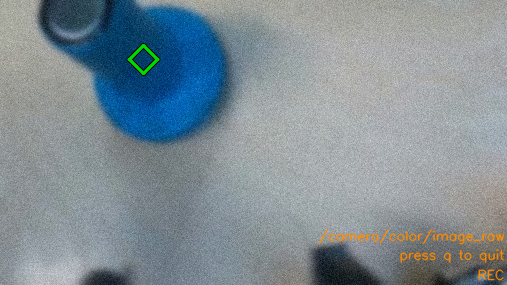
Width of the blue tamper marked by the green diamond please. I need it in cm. 4.2
